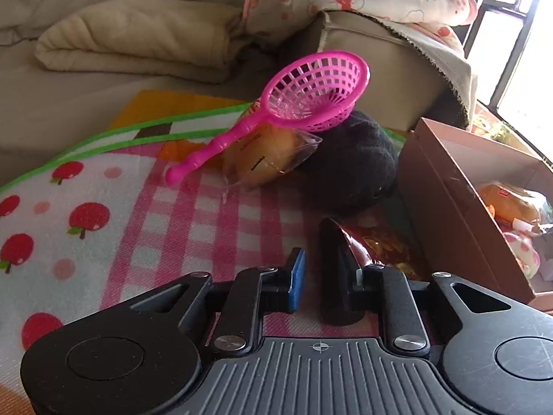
Looking from the bottom of the picture upward, is the wrapped bun seen earlier than the red snack packet at column 380, row 246?
no
Seen from the camera, does reaching the wrapped bun from its left put the hand between the red snack packet at column 380, row 246 and the wrapped bun?
no
In this photo, which edge of the wrapped bun faces toward the red snack packet at column 380, row 246: right or left?
right
